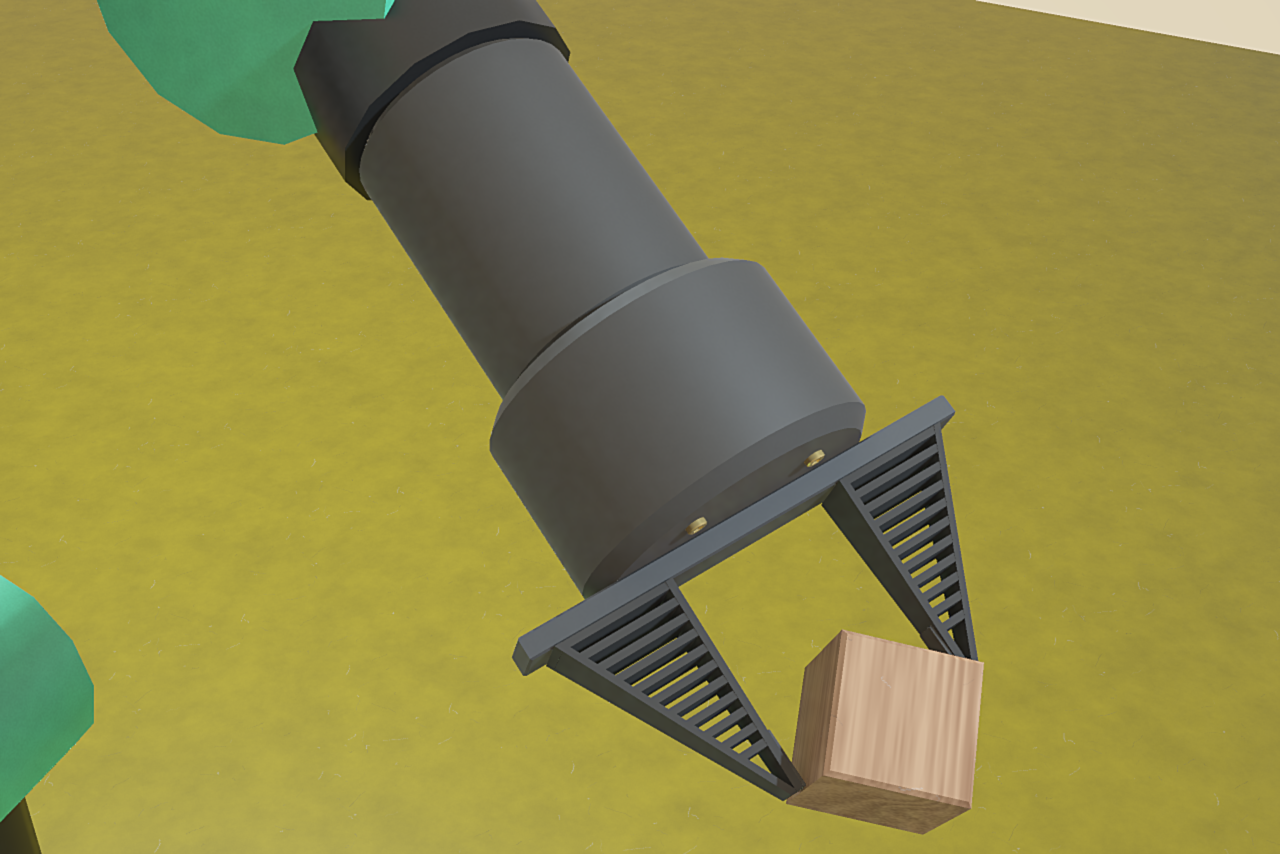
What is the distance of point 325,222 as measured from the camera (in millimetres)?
3349

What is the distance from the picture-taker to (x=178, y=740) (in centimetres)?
207.2

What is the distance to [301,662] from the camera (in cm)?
219.9

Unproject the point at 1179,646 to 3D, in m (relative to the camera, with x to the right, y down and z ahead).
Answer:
(0.768, 0.312, 2.243)

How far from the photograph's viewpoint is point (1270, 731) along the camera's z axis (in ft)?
6.897

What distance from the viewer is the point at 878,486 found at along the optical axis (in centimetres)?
38.0

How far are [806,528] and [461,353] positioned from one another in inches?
31.08

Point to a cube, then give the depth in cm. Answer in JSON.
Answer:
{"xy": [887, 733], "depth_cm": 34.5}

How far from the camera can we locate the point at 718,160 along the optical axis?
3633mm

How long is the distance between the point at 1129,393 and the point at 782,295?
101.11 inches

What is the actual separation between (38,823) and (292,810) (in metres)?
0.311

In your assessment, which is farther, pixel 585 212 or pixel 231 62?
pixel 231 62

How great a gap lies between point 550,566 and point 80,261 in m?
1.396

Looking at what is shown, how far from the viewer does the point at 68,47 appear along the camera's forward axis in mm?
4210

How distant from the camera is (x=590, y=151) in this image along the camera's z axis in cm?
38.0

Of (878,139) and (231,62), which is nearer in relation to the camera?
(231,62)

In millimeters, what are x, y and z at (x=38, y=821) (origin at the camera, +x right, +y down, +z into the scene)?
(-746, 489, 1953)

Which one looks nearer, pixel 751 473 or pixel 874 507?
pixel 751 473
